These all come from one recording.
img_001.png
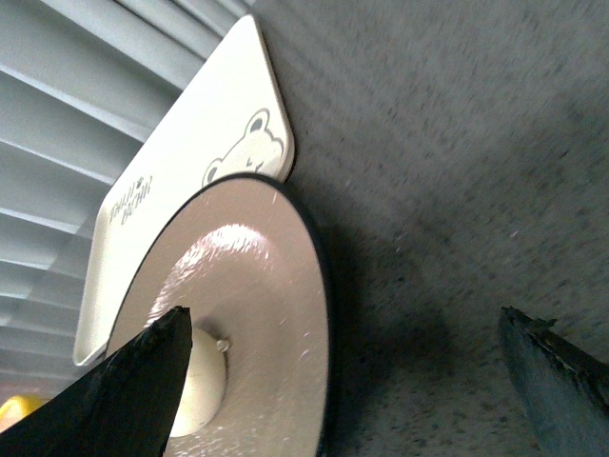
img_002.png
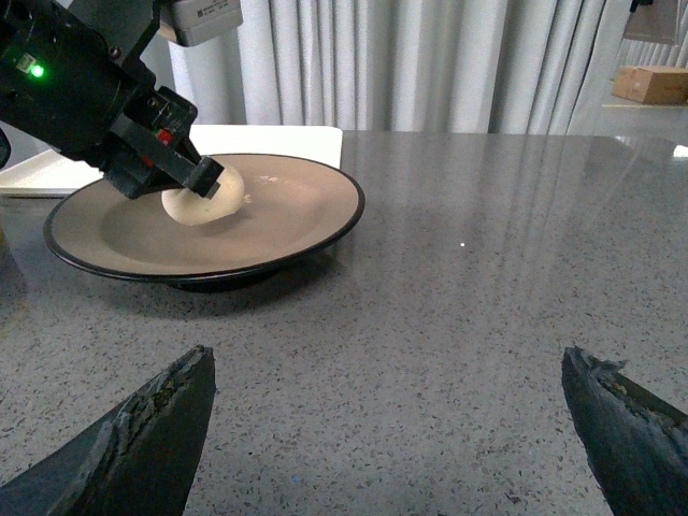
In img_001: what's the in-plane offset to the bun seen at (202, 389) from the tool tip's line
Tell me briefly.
Roughly 6.1 centimetres to the left and 9.8 centimetres down.
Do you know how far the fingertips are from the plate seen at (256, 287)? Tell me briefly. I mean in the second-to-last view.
11.9 centimetres from the fingertips.
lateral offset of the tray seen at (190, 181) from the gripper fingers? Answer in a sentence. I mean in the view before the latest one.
That's 12.4 centimetres to the left.
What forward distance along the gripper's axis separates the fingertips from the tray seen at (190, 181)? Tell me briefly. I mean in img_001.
About 28.1 centimetres, forward only.
